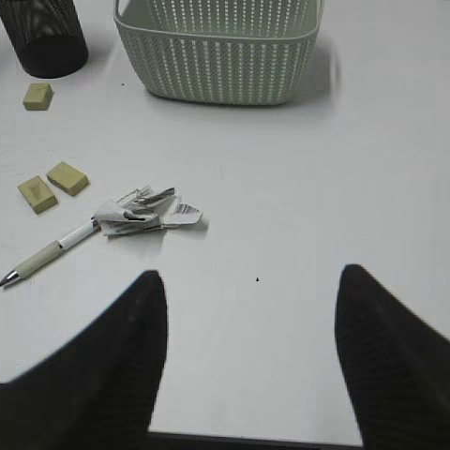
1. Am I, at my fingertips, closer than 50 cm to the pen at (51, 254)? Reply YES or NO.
YES
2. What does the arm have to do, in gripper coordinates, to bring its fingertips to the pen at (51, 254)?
Left 16.4 cm; down 12.1 cm; forward 23.9 cm
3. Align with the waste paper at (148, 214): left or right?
Left
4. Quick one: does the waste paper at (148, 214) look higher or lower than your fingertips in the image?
Higher
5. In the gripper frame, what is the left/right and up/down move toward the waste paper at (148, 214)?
Left 8.9 cm; down 10.2 cm
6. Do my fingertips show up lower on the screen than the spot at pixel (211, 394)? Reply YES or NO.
NO
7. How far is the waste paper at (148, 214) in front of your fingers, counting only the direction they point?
27.3 cm
